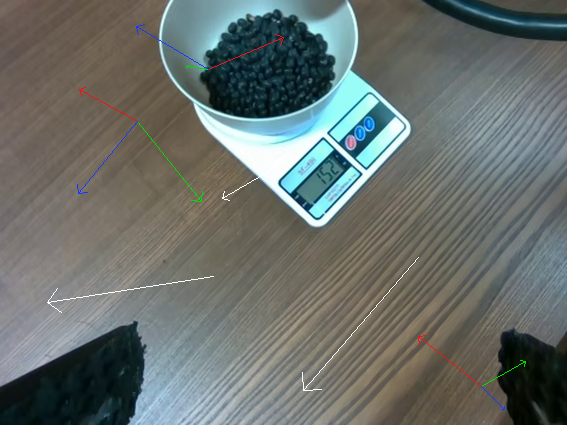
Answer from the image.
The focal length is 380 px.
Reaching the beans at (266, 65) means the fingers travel 6.0 cm to the left, 3.9 cm up and 31.1 cm forward.
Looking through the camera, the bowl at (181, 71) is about 33.8 cm away.
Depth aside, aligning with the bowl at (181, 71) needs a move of 13.2 cm to the left and 3.6 cm up.
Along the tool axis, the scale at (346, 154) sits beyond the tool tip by 30.5 cm.
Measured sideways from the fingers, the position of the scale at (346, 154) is 1.7 cm to the right.
